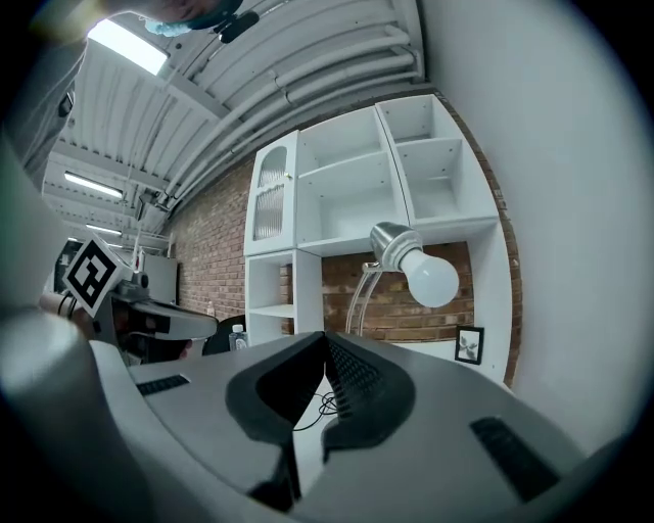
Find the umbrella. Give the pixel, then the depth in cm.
This photo doesn't show any umbrella.
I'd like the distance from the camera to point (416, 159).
49.9 centimetres
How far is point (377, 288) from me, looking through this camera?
72.7 centimetres
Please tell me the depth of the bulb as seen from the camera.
12.4 centimetres
